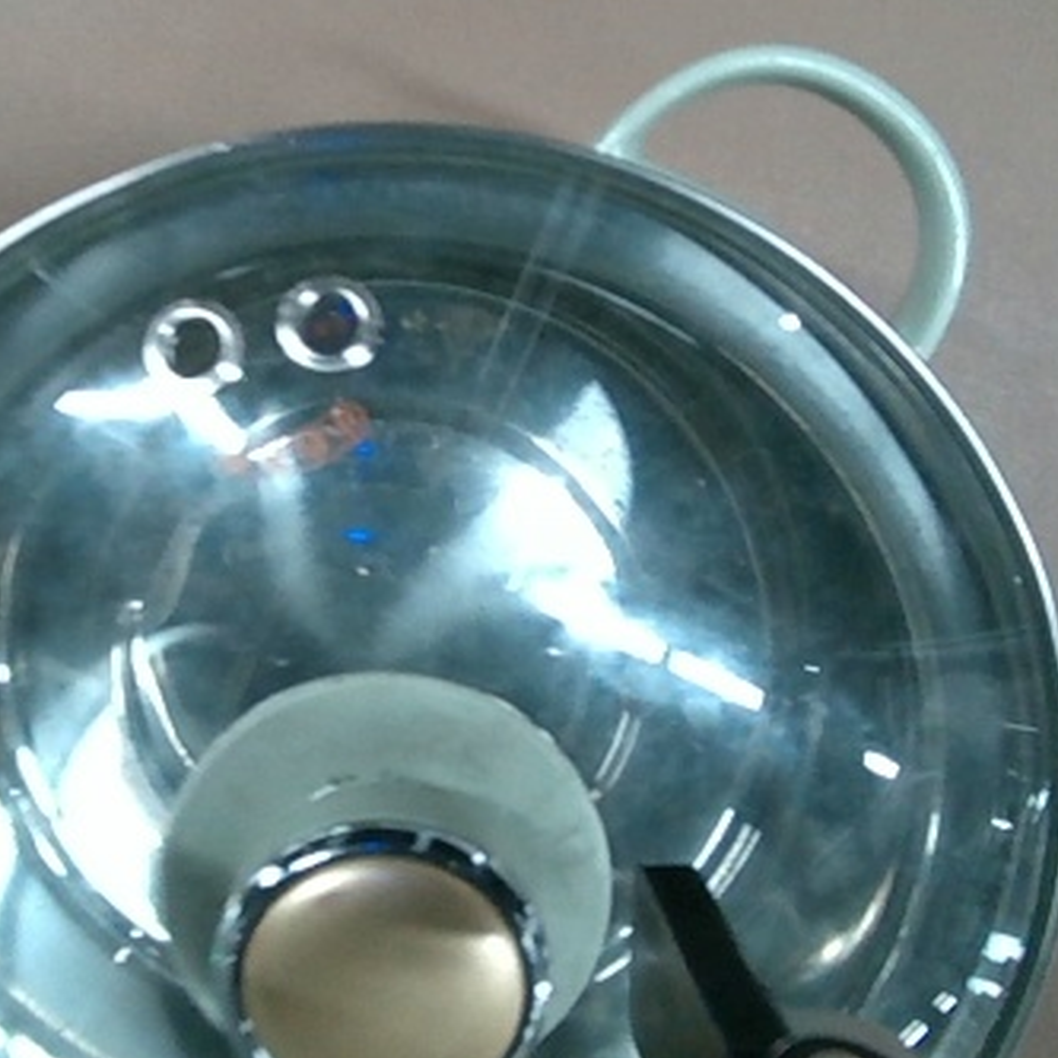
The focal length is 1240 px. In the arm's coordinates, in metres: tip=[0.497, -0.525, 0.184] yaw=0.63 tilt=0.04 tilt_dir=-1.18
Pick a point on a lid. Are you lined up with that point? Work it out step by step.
Lid: pixel (795, 576)
Where the gripper would land: (272, 927)
Gap right in the picture ≈ 0.091 m
Gap up in the picture ≈ 0.033 m
Picture right, in the arm's axes = (cos(yaw), sin(yaw)) = (cos(0.63), sin(0.63)) = (0.808, 0.589)
Picture up, in the arm's axes = (-sin(yaw), cos(yaw)) = (-0.589, 0.808)
Move = gap right * picture right + gap up * picture up = 0.091 * (0.808, 0.589) + 0.033 * (-0.589, 0.808) = (0.054, 0.080) m
New position = tip + move = (0.497, -0.525) + (0.054, 0.080) = (0.551, -0.445) m
Distance to move = sqrt(0.054^2 + 0.080^2) = 0.097 m
Lined up (within 0.02 m)? 0.097 >= 0.02, so no
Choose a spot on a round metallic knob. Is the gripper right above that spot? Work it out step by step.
Round metallic knob: pixel (386, 964)
Where the gripper would land: (272, 927)
Gap right in the picture ≈ 0.014 m
Gap up in the picture ≈ -0.001 m
Picture right, in the arm's axes = (cos(yaw), sin(yaw)) = (cos(0.63), sin(0.63)) = (0.808, 0.589)
Picture up, in the arm's axes = (-sin(yaw), cos(yaw)) = (-0.589, 0.808)
Move = gap right * picture right + gap up * picture up = 0.014 * (0.808, 0.589) + (-0.001) * (-0.589, 0.808) = (0.012, 0.007) m
New position = tip + move = (0.497, -0.525) + (0.012, 0.007) = (0.509, -0.518) m
Distance to move = sqrt(0.012^2 + 0.007^2) = 0.014 m
Lined up (within 0.02 m)? 0.014 < 0.02, so yes
